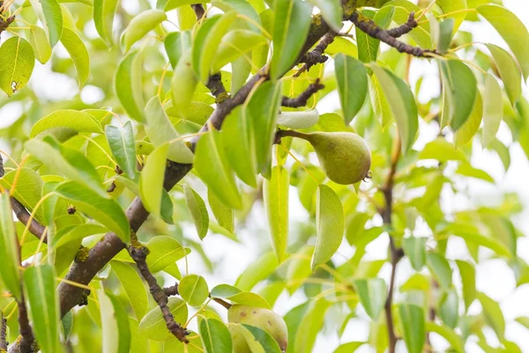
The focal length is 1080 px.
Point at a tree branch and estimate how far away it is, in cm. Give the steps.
Position in the image: (172, 178)
Opposite edges: (61, 311), (317, 17)
Apparent size = √((317 − 61)² + (311 − 17)²) = 390 px
Real size ≈ 27.8 cm
Distance = focal length × real size ÷ apparent size = 1080 × 27.8 ÷ 390 = 77.0 cm
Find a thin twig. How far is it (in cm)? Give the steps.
Position in the image: (155, 289)
Opposite edges: (131, 235), (185, 342)
Apparent size = √((185 − 131)² + (342 − 235)²) = 120 px
Real size ≈ 8.7 cm
Distance = focal length × real size ÷ apparent size = 1080 × 8.7 ÷ 120 = 78.3 cm
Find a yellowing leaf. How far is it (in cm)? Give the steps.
Position in the image: (327, 225)
Opposite edges: (324, 263), (330, 188)
Apparent size = √((330 − 324)² + (263 − 188)²) = 75 px
Real size ≈ 5.6 cm
Distance = focal length × real size ÷ apparent size = 1080 × 5.6 ÷ 75 = 80.6 cm
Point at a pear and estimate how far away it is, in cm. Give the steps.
Position in the image: (339, 154)
Opposite edges: (283, 131), (368, 171)
Apparent size = √((368 − 283)² + (171 − 131)²) = 94 px
Real size ≈ 7.0 cm
Distance = focal length × real size ÷ apparent size = 1080 × 7.0 ÷ 94 = 80.4 cm
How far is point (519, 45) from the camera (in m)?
0.769
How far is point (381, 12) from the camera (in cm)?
78.0
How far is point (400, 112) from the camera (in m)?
0.687
